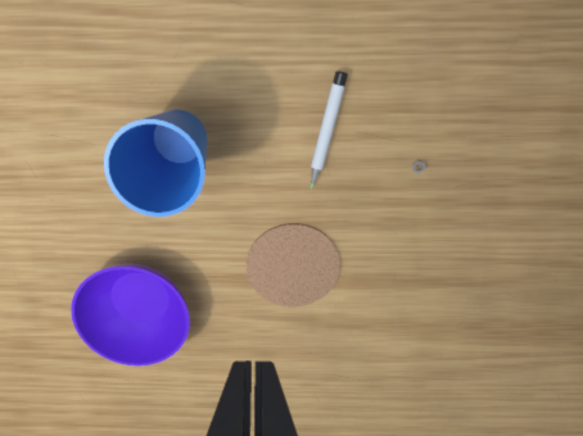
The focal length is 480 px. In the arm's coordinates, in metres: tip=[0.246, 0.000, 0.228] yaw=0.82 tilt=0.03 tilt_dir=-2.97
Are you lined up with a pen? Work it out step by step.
Pen: at (328, 123)
Going straight down, the gripper lands at: (265, 154)
Error right in the picture ≈ 0.051 m
Error up in the picture ≈ 0.029 m
Picture right, in the arm's axes = (cos(yaw), sin(yaw)) = (cos(0.82), sin(0.82)) = (0.682, 0.731)
Picture up, in the arm's axes = (-sin(yaw), cos(yaw)) = (-0.731, 0.682)
Move = error right × picture right + error up × picture up = 0.051 × (0.682, 0.731) + 0.029 × (-0.731, 0.682) = (0.014, 0.057) m
New position = tip + move = (0.246, 0.000) + (0.014, 0.057) = (0.260, 0.057) m
Distance to move = √(0.014² + 0.057²) = 0.059 m
Lined up (within 0.02 m)? 0.059 ≥ 0.02, so no
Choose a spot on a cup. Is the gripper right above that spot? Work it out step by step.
Cup: at (158, 163)
Going straight down, the gripper lands at: (265, 154)
Error right in the picture ≈ -0.088 m
Error up in the picture ≈ -0.005 m
Picture right, in the arm's axes = (cos(yaw), sin(yaw)) = (cos(0.82), sin(0.82)) = (0.682, 0.731)
Picture up, in the arm's axes = (-sin(yaw), cos(yaw)) = (-0.731, 0.682)
Move = error right × picture right + error up × picture up = -0.088 × (0.682, 0.731) + (-0.005) × (-0.731, 0.682) = (-0.056, -0.068) m
New position = tip + move = (0.246, 0.000) + (-0.056, -0.068) = (0.190, -0.068) m
Distance to move = √((-0.056)² + (-0.068)²) = 0.088 m
Lined up (within 0.02 m)? 0.088 ≥ 0.02, so no
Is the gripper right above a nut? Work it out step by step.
Nut: at (421, 168)
Going straight down, the gripper lands at: (265, 154)
Error right in the picture ≈ 0.135 m
Error up in the picture ≈ -0.008 m
Picture right, in the arm's axes = (cos(yaw), sin(yaw)) = (cos(0.82), sin(0.82)) = (0.682, 0.731)
Picture up, in the arm's axes = (-sin(yaw), cos(yaw)) = (-0.731, 0.682)
Move = error right × picture right + error up × picture up = 0.135 × (0.682, 0.731) + (-0.008) × (-0.731, 0.682) = (0.098, 0.093) m
New position = tip + move = (0.246, 0.000) + (0.098, 0.093) = (0.344, 0.093) m
Distance to move = √(0.098² + 0.093²) = 0.135 m
Lined up (within 0.02 m)? 0.135 ≥ 0.02, so no
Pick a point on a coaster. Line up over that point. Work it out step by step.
Coaster: at (293, 264)
Going straight down, the gripper lands at: (265, 154)
Error right in the picture ≈ 0.030 m
Error up in the picture ≈ -0.105 m
Picture right, in the arm's axes = (cos(yaw), sin(yaw)) = (cos(0.82), sin(0.82)) = (0.682, 0.731)
Picture up, in the arm's axes = (-sin(yaw), cos(yaw)) = (-0.731, 0.682)
Move = error right × picture right + error up × picture up = 0.030 × (0.682, 0.731) + (-0.105) × (-0.731, 0.682) = (0.097, -0.050) m
New position = tip + move = (0.246, 0.000) + (0.097, -0.050) = (0.343, -0.050) m
Distance to move = √(0.097² + (-0.050)²) = 0.109 m
Lined up before moving (within 0.02 m)? 0.109 ≥ 0.02, so no
